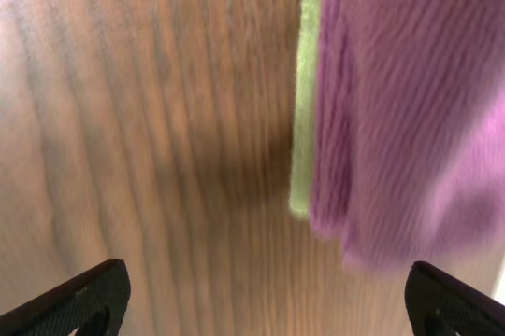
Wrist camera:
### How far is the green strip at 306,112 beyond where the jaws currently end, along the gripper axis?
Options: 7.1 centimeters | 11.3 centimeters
7.1 centimeters

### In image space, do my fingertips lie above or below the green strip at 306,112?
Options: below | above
below

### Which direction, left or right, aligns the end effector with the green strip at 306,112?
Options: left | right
right

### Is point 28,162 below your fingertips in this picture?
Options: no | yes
no

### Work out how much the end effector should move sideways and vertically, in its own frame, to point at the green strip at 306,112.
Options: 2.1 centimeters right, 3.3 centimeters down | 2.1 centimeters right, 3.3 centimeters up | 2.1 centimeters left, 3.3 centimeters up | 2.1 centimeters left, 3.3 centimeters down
2.1 centimeters right, 3.3 centimeters up

